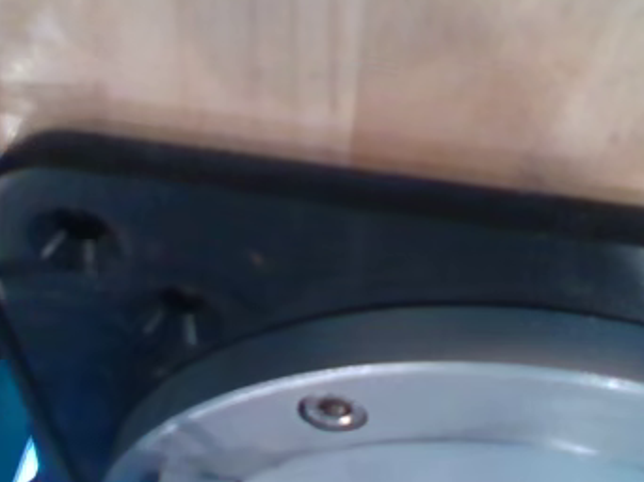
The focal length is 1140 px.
Compute the norm of the vector from the spot at pixel [577, 176] to the black mounting plate at pixel [241, 289].

That's roughly 1.6in.

Say the depth of the black mounting plate at pixel [241, 289].

It's roughly 5.4in from the lens.

Along the viewing direction, how far away is the spot at pixel [289, 123]?

Depth: 4.8in.

